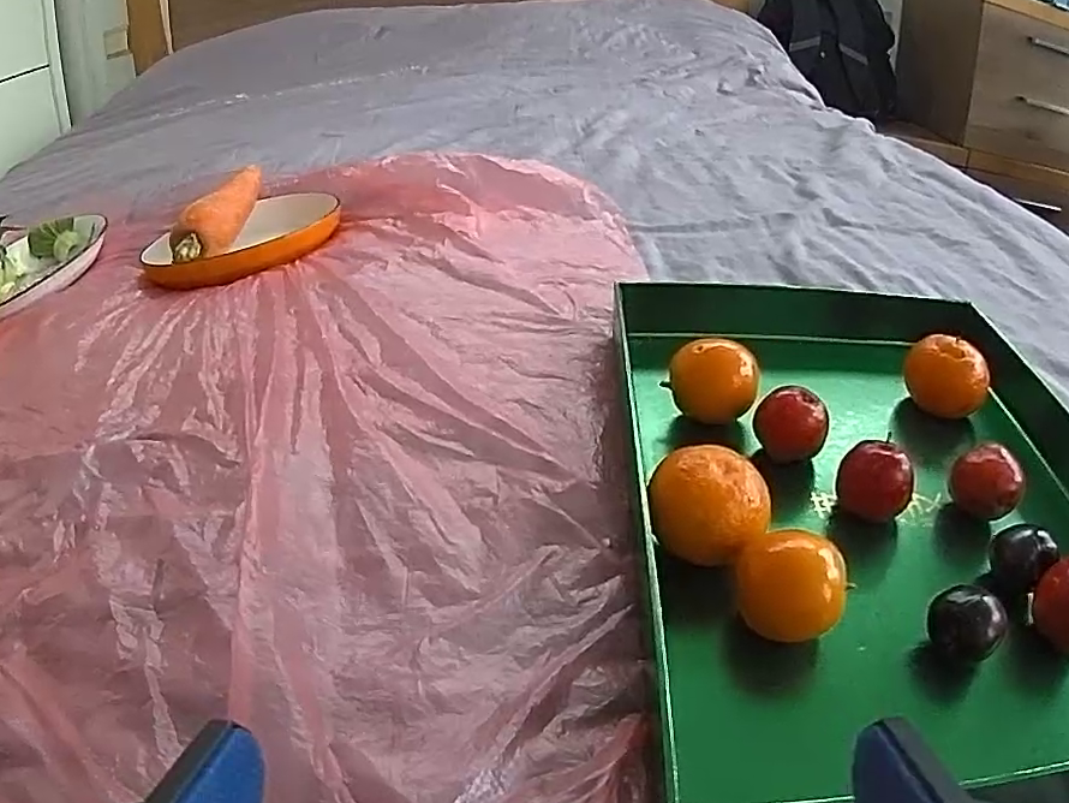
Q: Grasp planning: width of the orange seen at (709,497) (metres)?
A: 0.043 m
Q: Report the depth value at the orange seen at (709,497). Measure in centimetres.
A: 24.6 cm
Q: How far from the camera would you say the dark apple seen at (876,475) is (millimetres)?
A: 271 mm
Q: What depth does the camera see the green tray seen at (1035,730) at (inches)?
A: 7.9 in
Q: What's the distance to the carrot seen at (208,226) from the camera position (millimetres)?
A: 485 mm
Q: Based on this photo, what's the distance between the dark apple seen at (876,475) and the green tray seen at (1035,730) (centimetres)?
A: 11.7 cm
